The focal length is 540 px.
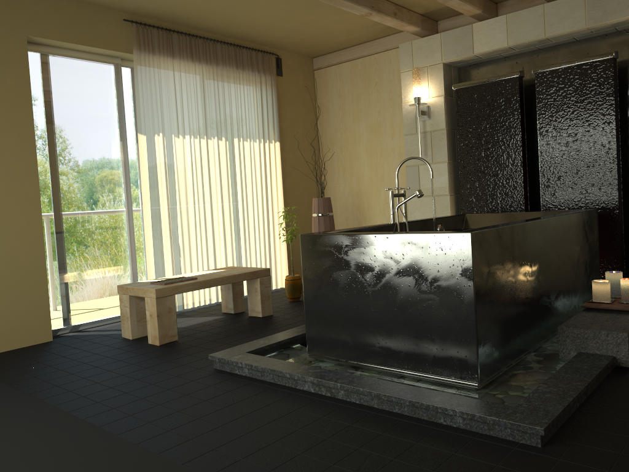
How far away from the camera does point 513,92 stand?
184 inches

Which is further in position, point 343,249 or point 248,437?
point 343,249

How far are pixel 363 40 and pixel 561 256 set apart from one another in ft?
11.6

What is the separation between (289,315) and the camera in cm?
456

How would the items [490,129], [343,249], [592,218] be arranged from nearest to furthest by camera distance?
[343,249] → [592,218] → [490,129]

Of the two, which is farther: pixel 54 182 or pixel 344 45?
pixel 344 45

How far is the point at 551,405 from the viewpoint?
2.12 meters

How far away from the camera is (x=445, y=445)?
6.62 feet

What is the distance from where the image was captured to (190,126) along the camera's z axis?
512 centimetres

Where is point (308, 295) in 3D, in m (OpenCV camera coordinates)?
(-0.03, 0.40, 3.16)

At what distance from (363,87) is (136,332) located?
361 cm

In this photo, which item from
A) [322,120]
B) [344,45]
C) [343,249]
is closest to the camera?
[343,249]

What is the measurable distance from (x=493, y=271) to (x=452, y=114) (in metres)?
2.91

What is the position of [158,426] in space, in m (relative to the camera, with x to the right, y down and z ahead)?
(-0.68, 0.87, 2.37)

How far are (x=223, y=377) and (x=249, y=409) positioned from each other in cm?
55

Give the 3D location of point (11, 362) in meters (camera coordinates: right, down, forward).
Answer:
(-2.00, 0.89, 3.60)

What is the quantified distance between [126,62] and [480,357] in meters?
4.01

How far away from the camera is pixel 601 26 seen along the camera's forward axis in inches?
166

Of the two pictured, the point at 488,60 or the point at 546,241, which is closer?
the point at 546,241

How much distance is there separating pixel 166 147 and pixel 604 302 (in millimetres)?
3696

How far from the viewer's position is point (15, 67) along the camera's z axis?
4.01m

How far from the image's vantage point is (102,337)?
420cm

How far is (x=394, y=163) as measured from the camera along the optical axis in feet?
19.3
